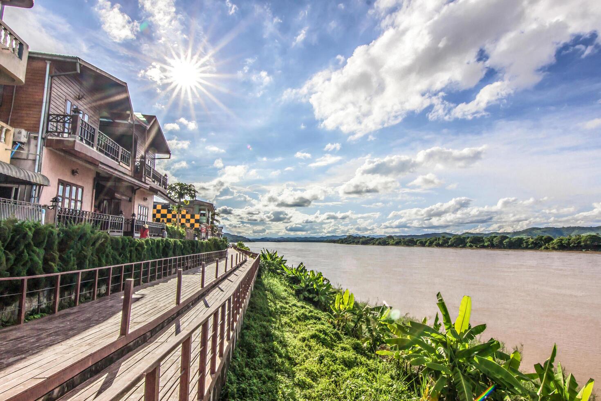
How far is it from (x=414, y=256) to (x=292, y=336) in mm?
54225

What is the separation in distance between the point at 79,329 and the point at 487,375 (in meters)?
6.73

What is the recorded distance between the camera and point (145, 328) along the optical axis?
546 cm

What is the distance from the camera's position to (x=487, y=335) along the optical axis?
1169cm

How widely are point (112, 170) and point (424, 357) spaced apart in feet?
43.8

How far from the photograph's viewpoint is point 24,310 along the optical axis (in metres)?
5.51

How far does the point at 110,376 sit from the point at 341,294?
10.8 metres

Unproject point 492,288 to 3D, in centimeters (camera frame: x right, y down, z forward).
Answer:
(1351, 620, 2191)

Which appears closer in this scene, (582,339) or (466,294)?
(582,339)

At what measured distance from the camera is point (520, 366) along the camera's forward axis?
366 inches

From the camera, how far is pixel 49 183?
32.8 ft

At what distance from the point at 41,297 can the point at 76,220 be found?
5.20 metres

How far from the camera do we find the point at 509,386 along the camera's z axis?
188 inches

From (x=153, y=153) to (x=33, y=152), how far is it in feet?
42.4

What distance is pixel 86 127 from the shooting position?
12.1 m

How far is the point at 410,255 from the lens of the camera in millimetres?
63844

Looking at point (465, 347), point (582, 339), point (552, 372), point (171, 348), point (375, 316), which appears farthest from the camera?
point (582, 339)

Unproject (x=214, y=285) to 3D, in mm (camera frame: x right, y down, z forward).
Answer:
(-3154, 3139, 11461)

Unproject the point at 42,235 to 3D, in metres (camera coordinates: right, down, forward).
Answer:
(-5.28, 0.72, 6.36)

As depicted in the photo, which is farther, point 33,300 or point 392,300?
point 392,300

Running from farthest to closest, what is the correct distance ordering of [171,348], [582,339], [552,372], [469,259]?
[469,259]
[582,339]
[552,372]
[171,348]

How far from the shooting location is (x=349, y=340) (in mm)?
9281

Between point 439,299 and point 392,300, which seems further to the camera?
point 392,300
